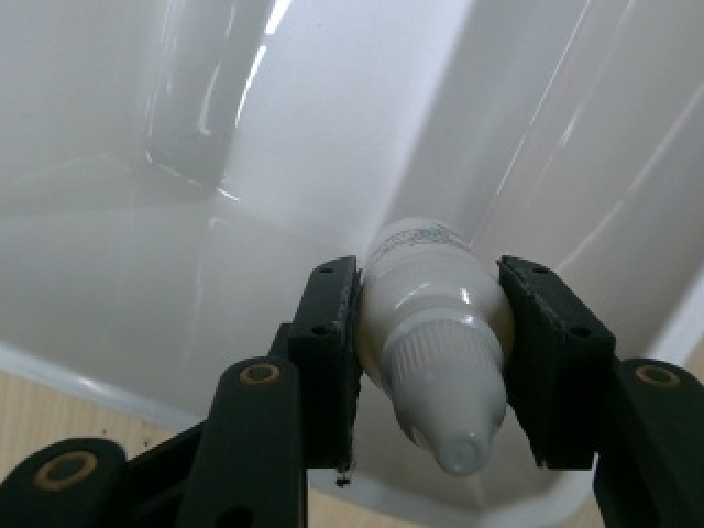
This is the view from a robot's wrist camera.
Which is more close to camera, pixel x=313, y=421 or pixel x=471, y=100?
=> Pixel x=313, y=421.
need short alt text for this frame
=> Black gripper holding a small white bottle over a white bin
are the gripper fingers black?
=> yes, black or very dark
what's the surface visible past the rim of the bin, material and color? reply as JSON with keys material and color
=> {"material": "wood or wood-look", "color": "light tan"}
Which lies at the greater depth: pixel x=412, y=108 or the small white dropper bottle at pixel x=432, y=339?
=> Pixel x=412, y=108.
